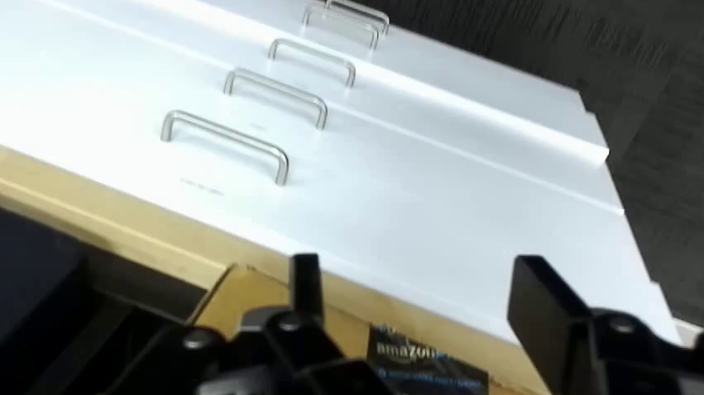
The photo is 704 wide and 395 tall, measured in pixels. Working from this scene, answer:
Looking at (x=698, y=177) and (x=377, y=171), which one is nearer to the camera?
(x=377, y=171)

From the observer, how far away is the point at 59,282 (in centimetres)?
32.2

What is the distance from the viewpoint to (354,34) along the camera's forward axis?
922 mm

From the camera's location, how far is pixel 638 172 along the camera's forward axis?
1.222 meters

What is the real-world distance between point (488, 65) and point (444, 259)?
62.3cm

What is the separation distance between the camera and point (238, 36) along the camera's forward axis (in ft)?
2.631

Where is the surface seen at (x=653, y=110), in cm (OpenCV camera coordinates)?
(54.9, -15.8, 116.5)

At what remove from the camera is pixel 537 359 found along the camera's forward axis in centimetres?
15.6

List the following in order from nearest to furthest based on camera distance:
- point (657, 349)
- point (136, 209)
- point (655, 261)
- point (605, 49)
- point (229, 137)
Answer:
point (657, 349)
point (136, 209)
point (229, 137)
point (605, 49)
point (655, 261)

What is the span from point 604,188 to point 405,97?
0.260 meters

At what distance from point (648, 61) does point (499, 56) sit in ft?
0.829

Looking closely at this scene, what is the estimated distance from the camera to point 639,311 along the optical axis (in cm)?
51.4

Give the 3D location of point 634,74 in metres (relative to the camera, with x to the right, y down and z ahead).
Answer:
(0.503, -0.218, 1.143)

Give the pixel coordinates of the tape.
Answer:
(428, 376)

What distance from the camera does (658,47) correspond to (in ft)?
3.665

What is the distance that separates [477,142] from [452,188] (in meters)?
0.144

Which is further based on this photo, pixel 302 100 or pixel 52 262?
pixel 302 100

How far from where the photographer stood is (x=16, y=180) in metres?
0.405
